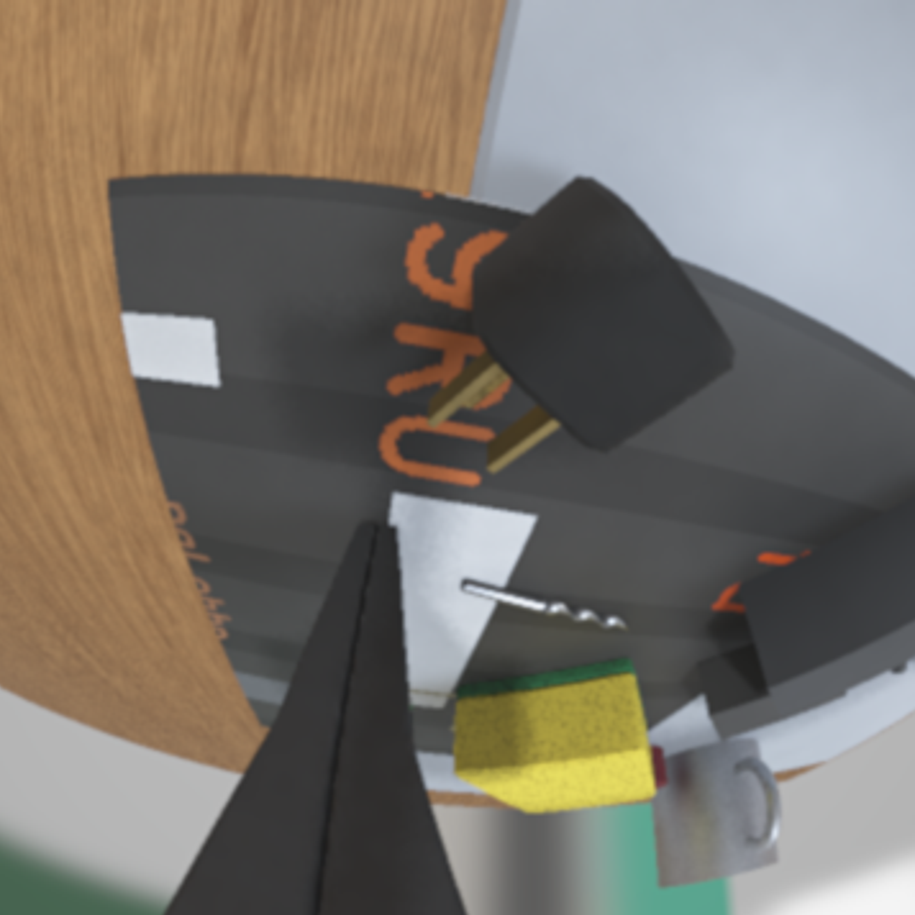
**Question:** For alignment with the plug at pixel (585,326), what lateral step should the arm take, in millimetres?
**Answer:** 35 to the right

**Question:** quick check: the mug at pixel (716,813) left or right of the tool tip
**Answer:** right

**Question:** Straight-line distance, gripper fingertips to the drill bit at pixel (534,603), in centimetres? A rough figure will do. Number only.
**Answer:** 5

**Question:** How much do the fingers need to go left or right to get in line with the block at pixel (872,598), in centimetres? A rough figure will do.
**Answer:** 14 to the right

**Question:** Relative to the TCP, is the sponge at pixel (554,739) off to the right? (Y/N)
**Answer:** Y

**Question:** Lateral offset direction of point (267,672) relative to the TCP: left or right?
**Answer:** left

